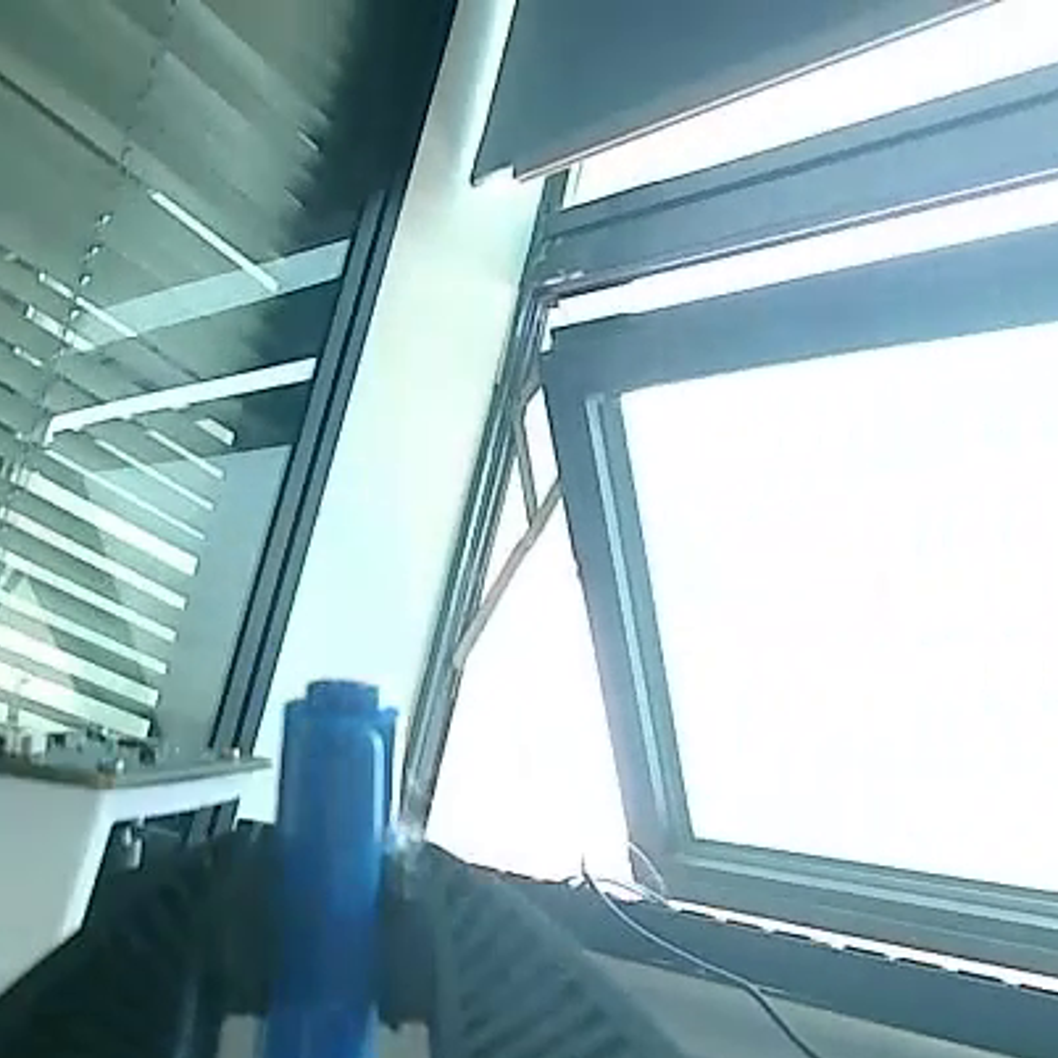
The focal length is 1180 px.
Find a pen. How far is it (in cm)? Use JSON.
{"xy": [330, 764], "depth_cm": 12.2}
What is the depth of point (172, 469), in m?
0.823
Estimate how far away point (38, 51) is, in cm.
76.6
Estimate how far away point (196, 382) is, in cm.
84.0
